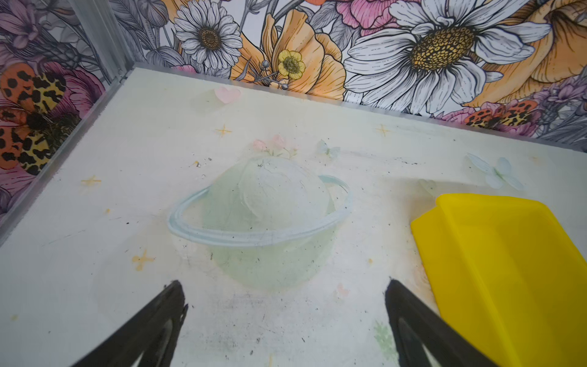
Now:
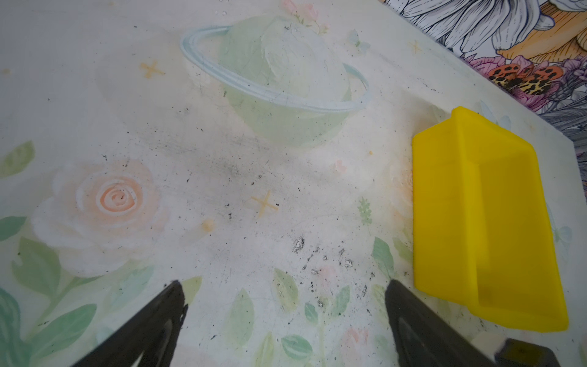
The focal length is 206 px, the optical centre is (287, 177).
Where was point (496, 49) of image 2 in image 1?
[460, 103]
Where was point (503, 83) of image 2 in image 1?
[483, 124]
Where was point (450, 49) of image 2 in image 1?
[418, 114]
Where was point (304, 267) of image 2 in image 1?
out of view
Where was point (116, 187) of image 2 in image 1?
out of view
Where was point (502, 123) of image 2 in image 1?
[500, 166]
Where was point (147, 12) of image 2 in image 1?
[138, 205]
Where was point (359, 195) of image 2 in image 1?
[371, 320]
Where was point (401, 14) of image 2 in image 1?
[361, 104]
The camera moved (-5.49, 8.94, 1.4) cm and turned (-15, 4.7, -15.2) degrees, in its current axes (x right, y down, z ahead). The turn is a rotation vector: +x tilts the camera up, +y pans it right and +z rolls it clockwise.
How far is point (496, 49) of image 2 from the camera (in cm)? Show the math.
In image 1: (460, 103)
Lens distortion: small, but non-square pixels can throw off triangulation
Depth by eye ~ 46.2 cm
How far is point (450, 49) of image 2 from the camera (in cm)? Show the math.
In image 1: (418, 114)
Lens distortion: small, but non-square pixels can throw off triangulation
Depth by eye ~ 48.7 cm
